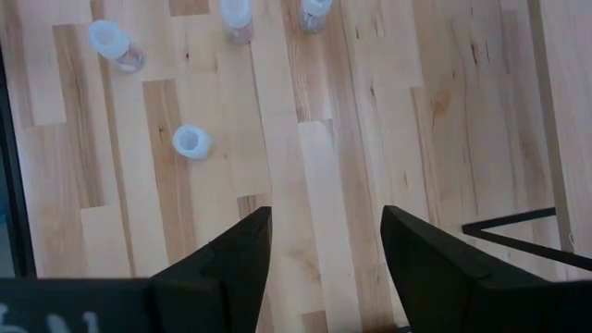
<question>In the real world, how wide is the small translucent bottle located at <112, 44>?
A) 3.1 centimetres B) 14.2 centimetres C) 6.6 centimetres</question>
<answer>A</answer>
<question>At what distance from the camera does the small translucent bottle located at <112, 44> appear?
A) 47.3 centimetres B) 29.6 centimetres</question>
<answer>B</answer>
